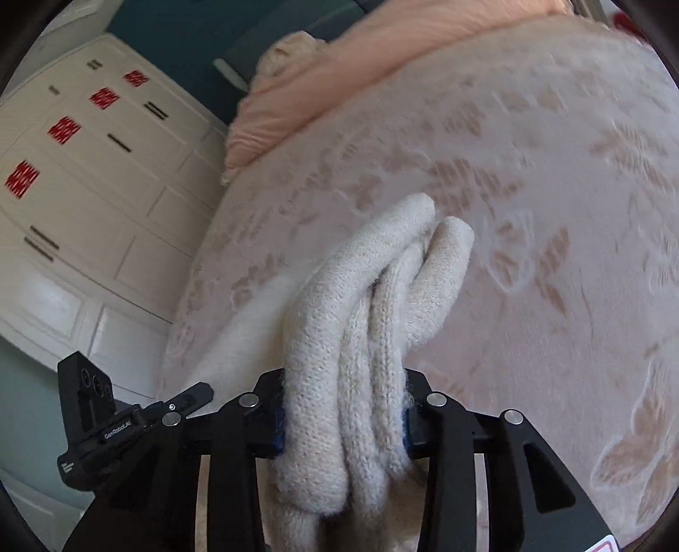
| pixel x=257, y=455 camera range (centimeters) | 6.6 |
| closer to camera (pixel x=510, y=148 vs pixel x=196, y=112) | pixel x=510, y=148 |
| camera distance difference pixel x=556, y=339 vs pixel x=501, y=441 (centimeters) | 7.4 |
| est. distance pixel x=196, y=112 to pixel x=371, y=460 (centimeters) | 228.7 |
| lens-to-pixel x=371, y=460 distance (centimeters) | 6.9 |
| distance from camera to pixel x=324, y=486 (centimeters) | 6.3 |
